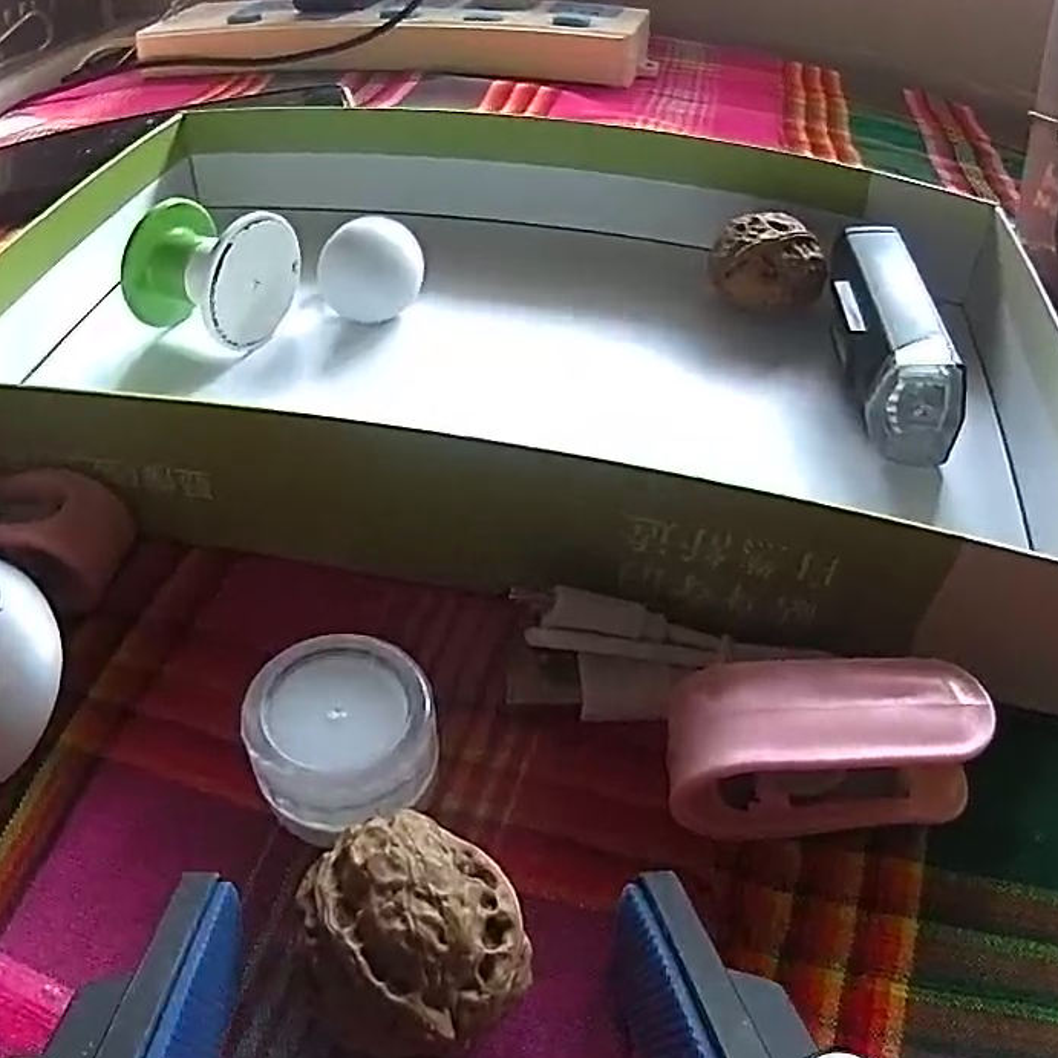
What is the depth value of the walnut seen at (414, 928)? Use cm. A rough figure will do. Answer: Around 10 centimeters
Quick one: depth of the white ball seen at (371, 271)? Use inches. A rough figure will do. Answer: Around 8 inches
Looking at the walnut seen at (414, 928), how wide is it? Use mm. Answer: Around 25 millimeters
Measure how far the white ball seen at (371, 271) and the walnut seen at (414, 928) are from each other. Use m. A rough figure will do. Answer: Around 0.16 meters
